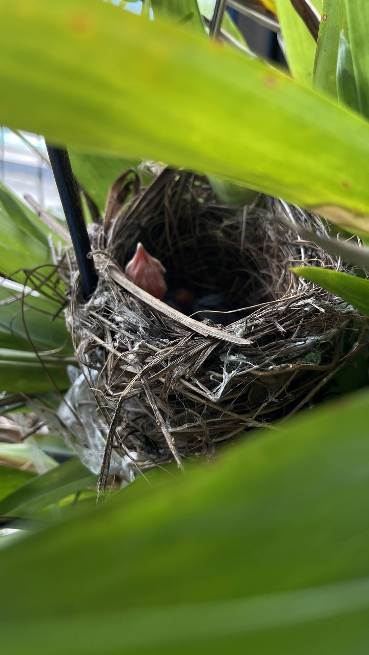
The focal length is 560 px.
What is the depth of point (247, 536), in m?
0.086
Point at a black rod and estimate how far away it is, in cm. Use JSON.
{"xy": [74, 217], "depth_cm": 19.4}
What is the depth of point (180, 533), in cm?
8.5
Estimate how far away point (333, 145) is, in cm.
11.5
